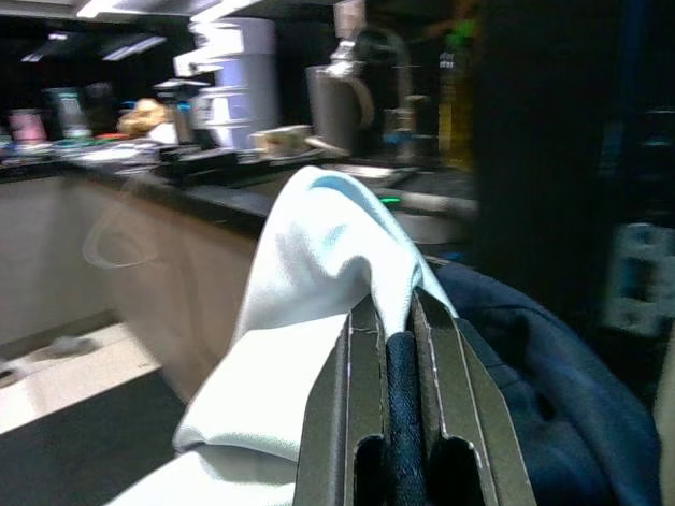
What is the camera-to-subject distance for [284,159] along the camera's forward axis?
41.71 inches

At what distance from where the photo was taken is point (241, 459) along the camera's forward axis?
0.111 m

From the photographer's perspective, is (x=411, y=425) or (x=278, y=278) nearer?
(x=411, y=425)

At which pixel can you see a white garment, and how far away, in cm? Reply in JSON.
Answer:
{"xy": [304, 315], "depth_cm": 12.3}

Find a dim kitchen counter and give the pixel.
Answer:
(234, 201)

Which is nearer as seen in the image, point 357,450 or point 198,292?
point 357,450

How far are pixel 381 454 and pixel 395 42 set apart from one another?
95.2cm

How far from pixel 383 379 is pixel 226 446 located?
5.9 centimetres

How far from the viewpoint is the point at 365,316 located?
9.1 centimetres

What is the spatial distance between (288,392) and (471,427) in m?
0.053

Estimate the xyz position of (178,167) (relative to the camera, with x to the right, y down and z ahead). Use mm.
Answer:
(-332, -180, 920)

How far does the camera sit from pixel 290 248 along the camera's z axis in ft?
0.390

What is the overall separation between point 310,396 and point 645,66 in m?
0.256

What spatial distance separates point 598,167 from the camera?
0.833 feet

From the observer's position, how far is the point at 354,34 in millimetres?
909

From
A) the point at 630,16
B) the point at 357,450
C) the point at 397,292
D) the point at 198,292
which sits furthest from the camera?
the point at 198,292

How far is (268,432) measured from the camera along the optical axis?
103mm

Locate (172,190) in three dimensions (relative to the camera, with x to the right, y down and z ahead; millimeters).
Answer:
(-336, -127, 897)

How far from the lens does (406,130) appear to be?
92.2 centimetres
